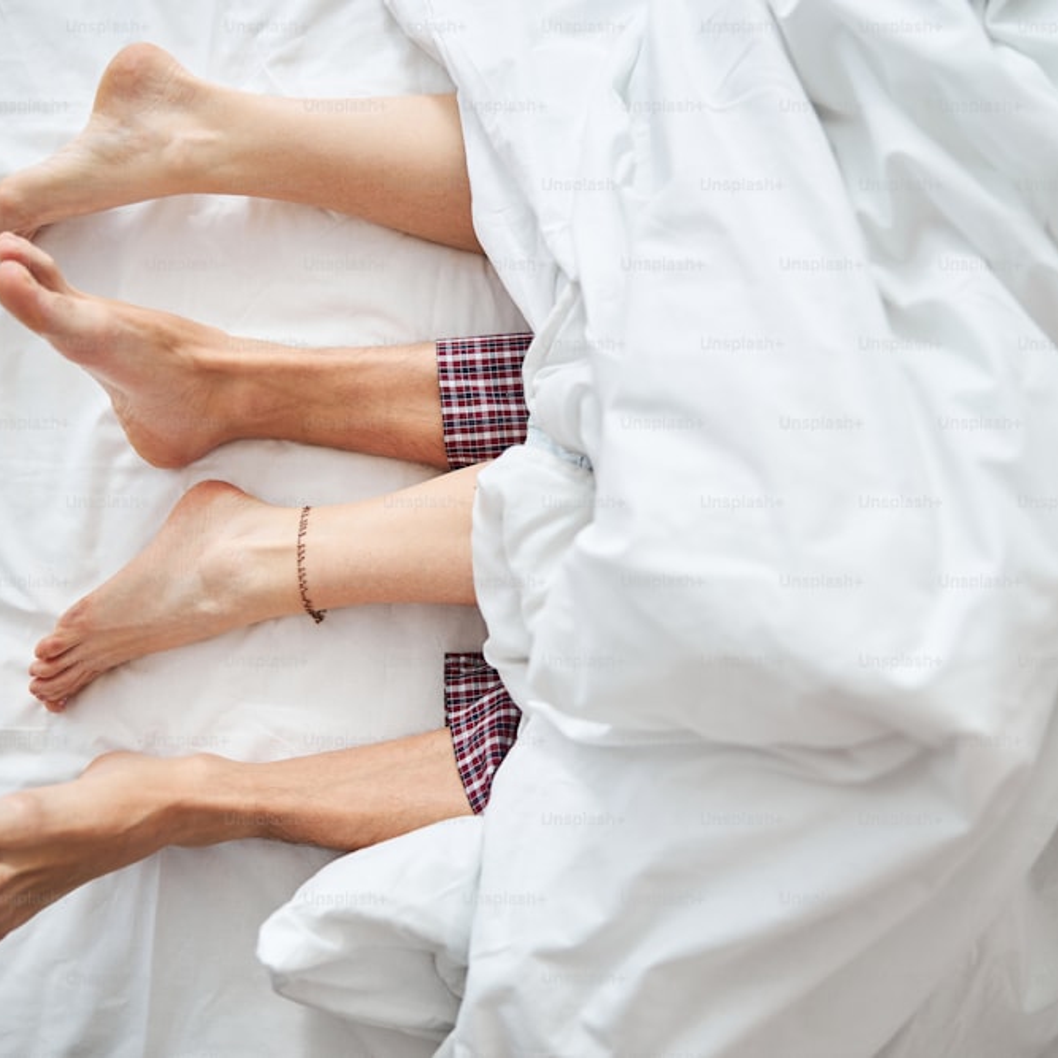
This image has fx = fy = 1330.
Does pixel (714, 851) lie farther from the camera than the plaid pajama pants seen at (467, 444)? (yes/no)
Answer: no
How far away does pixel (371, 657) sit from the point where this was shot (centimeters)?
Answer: approximately 111 cm
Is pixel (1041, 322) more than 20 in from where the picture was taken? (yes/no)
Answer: yes
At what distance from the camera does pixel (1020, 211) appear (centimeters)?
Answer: approximately 89 cm
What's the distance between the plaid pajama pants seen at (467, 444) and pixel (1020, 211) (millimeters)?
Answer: approximately 462 mm
